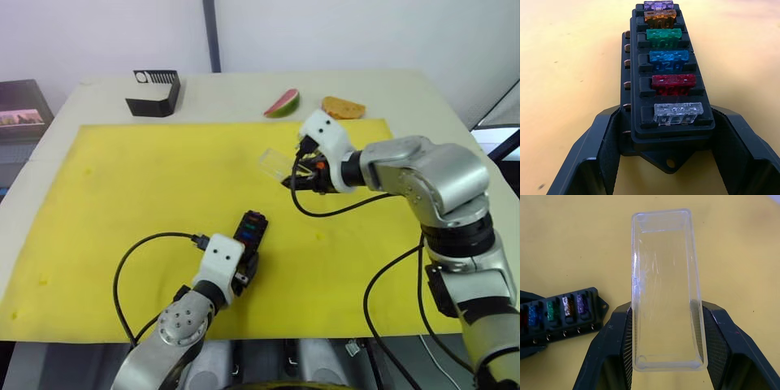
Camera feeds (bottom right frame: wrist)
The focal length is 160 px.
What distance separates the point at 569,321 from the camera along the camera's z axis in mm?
139

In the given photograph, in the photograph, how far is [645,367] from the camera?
8.4 cm

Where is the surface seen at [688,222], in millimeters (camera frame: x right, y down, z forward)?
(27, -49, 113)

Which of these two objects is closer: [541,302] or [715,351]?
[715,351]

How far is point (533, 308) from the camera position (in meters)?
0.141

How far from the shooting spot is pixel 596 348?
0.199 ft

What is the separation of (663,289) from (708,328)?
42mm

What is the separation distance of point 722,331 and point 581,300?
0.397ft

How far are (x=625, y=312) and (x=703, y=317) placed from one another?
40 millimetres

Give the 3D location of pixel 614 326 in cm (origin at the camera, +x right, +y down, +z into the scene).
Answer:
(-1.5, 1.5, 6.8)

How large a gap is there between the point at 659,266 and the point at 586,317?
0.260 feet

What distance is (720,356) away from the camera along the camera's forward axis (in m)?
0.063

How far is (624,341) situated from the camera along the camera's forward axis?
0.063 meters

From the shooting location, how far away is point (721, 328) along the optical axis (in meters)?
0.065

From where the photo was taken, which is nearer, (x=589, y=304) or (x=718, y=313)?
(x=718, y=313)

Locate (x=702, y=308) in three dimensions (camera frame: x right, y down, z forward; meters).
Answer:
(0.028, 0.009, 0.084)

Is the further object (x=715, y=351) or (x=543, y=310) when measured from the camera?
(x=543, y=310)

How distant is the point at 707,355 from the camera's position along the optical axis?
0.078 m

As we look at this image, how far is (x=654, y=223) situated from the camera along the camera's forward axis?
0.361ft
